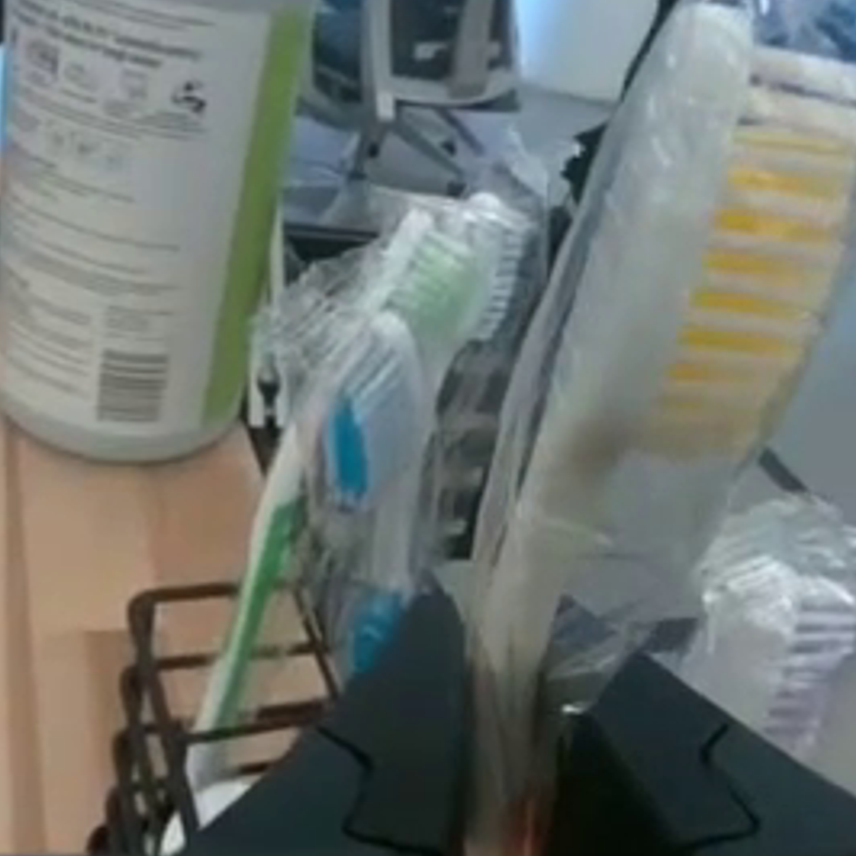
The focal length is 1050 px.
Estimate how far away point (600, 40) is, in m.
4.424
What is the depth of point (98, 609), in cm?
35.9
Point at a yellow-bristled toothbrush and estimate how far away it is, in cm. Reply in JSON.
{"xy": [754, 133], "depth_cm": 8.0}
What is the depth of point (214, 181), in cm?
36.8
